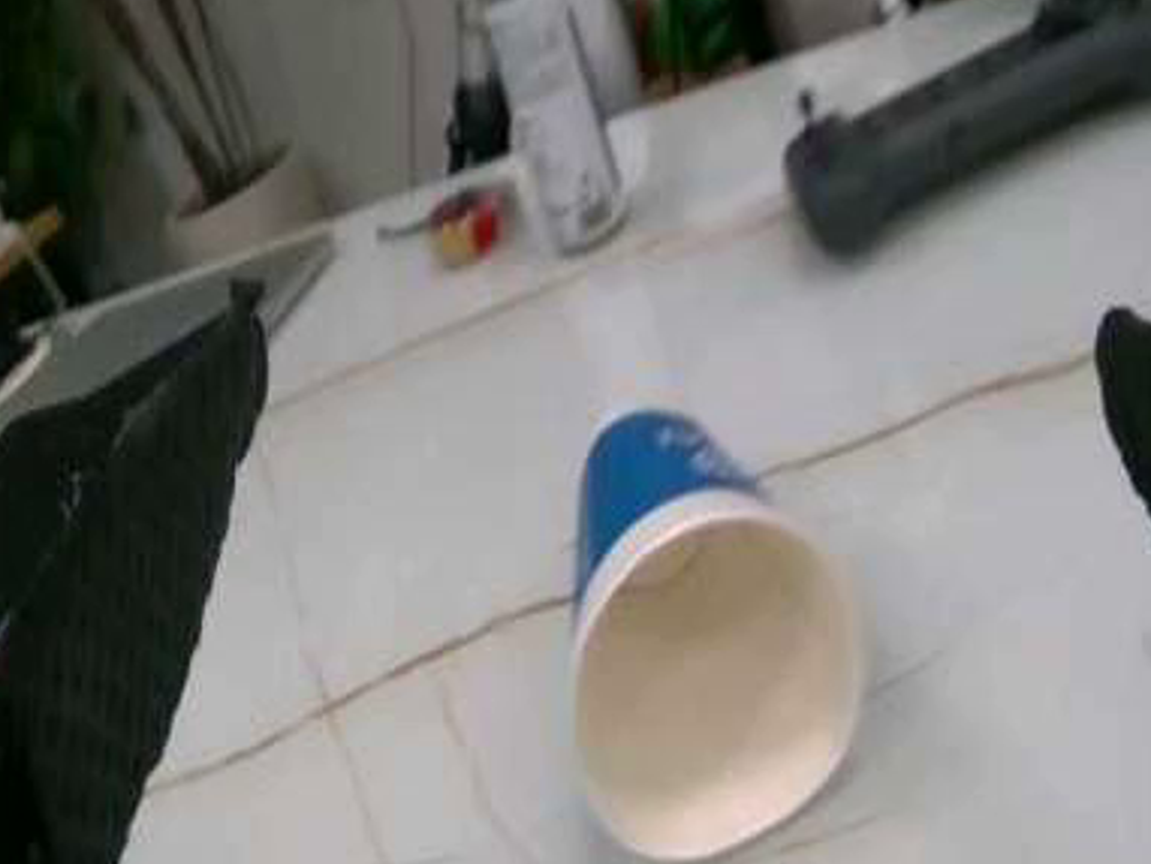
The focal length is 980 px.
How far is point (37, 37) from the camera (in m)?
2.740
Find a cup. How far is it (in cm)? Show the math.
Pixel: (703, 627)
Edges: (573, 636), (860, 636)
Apparent size = 860 - 573 = 287 px
True size ≈ 8.7 cm
Distance from the camera = focal length · true size / apparent size = 980 · 8.7 / 287 = 29.7 cm
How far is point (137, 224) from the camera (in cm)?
309.6
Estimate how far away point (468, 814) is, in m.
0.359
